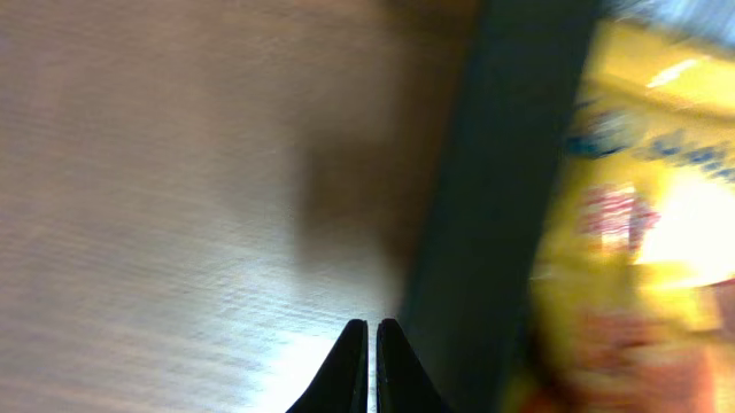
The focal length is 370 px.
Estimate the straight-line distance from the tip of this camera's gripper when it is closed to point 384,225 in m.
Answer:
0.057

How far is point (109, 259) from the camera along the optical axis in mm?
138

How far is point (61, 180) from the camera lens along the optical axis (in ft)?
0.442

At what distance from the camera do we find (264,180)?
0.141m

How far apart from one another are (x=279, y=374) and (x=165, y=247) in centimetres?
6.6

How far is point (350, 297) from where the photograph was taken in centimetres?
14.6

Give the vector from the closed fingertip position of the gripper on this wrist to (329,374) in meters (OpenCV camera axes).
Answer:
(-0.006, -0.004, -0.030)

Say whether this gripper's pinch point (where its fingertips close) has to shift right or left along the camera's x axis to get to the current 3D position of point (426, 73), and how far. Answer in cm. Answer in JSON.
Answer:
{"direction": "right", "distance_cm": 2.3}

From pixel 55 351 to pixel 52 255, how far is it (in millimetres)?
36

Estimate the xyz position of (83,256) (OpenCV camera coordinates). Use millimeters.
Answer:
(-107, 18, 137)

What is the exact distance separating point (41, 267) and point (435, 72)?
0.164 meters

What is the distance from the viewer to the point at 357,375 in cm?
6.9

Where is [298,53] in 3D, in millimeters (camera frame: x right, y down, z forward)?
(-27, -57, 139)

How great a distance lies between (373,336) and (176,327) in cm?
7.6

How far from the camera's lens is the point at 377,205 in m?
0.145

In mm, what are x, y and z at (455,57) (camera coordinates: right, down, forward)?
(33, -58, 143)

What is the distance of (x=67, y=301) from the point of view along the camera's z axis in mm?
137

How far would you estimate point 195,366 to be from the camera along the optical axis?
0.469 ft

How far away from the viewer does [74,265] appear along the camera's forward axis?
137mm

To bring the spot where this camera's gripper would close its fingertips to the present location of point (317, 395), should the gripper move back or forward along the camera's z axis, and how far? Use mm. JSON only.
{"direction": "back", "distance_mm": 37}
